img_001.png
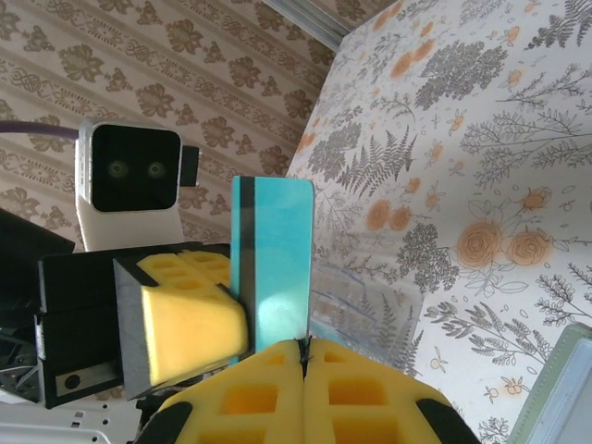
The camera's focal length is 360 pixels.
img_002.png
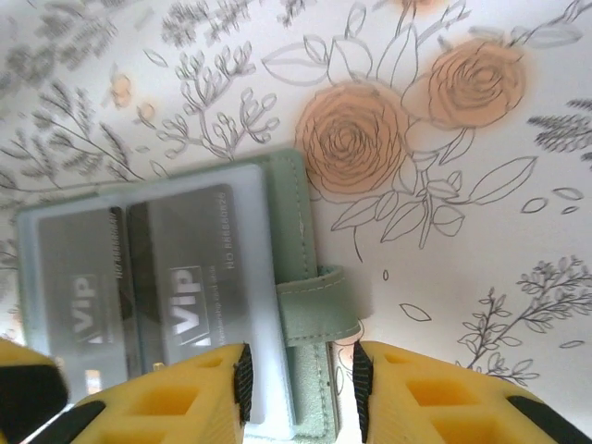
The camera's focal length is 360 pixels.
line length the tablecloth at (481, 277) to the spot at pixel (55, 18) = 21.9 cm
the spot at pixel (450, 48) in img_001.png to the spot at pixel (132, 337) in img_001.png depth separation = 29.9 cm
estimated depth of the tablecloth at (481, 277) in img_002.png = 10.9 cm
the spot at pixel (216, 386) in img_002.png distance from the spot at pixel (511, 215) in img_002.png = 9.3 cm
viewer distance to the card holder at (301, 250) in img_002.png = 12.5 cm
